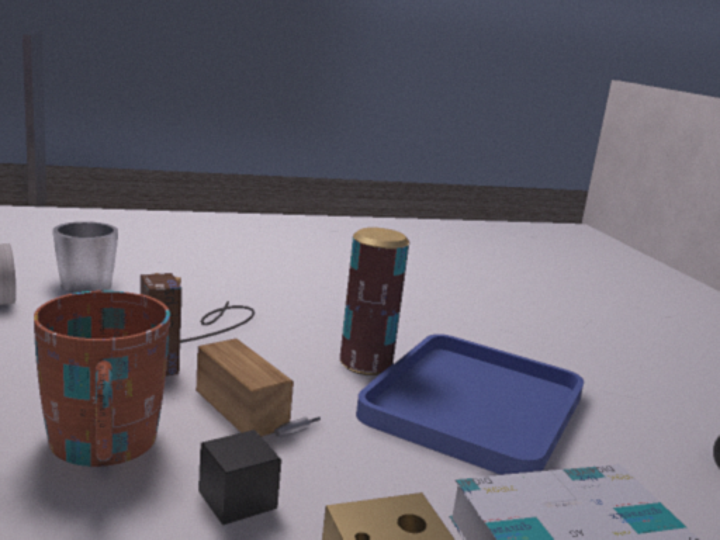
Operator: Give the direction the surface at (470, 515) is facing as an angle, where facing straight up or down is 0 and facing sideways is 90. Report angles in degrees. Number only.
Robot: 89
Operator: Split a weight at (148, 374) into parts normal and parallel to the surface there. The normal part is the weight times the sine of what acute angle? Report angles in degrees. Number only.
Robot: 3
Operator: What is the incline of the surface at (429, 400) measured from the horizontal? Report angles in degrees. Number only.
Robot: 0
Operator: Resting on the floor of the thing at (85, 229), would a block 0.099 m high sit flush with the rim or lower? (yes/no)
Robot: no
